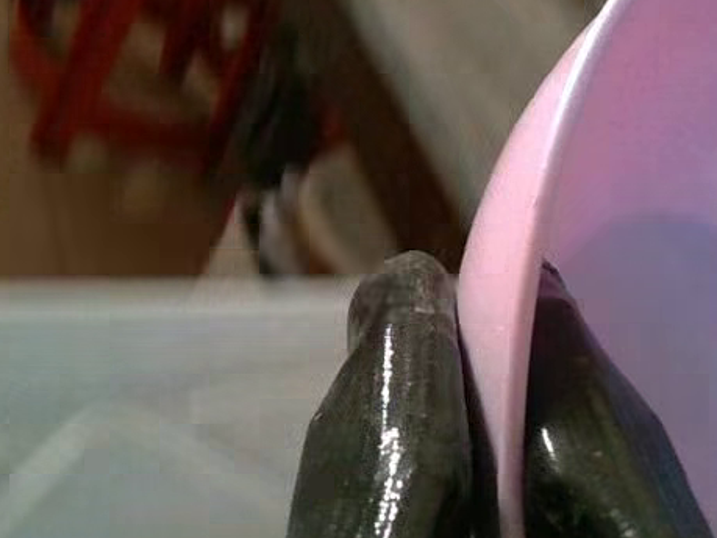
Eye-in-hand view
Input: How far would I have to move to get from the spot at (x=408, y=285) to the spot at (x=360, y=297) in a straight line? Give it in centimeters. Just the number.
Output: 0.6
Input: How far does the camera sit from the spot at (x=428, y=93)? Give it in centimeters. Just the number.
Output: 35.5
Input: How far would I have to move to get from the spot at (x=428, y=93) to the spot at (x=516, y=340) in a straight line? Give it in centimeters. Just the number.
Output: 31.5
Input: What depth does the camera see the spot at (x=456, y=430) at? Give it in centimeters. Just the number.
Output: 6.1
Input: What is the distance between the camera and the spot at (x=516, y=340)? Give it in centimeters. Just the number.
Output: 6.1
